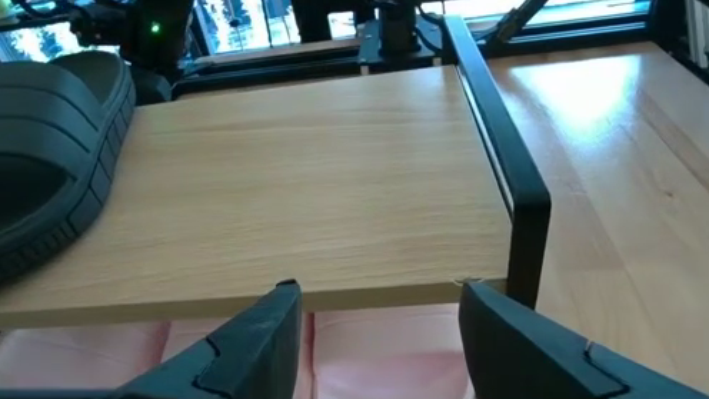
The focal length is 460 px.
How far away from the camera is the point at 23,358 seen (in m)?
0.31

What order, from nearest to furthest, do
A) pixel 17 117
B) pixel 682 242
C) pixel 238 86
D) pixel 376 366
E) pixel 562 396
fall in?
pixel 562 396 < pixel 17 117 < pixel 376 366 < pixel 682 242 < pixel 238 86

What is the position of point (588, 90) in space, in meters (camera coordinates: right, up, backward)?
(0.285, 0.132, -0.579)

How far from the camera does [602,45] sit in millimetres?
683

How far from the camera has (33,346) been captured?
31.1 centimetres

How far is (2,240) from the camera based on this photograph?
0.19m

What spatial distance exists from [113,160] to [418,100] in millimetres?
183

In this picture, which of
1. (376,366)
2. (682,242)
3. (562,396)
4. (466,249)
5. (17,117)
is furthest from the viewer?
(682,242)

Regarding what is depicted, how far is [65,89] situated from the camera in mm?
244

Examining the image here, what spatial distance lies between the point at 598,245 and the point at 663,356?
0.10 meters

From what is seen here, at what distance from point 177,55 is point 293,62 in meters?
0.29

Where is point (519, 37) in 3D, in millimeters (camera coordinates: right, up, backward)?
(241, 235, -696)

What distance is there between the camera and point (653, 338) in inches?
11.44

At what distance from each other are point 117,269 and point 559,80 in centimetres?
58.3

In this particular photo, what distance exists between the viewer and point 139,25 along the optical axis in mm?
476

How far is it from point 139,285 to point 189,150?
108 mm

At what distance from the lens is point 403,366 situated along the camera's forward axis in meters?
0.26

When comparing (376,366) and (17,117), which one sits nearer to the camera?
(17,117)

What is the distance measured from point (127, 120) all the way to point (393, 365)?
9.07 inches

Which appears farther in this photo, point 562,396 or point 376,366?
point 376,366

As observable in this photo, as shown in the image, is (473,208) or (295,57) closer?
(473,208)

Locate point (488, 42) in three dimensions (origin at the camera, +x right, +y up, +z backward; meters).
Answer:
(0.193, 0.227, -0.689)

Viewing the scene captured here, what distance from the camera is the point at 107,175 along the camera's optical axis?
248 millimetres
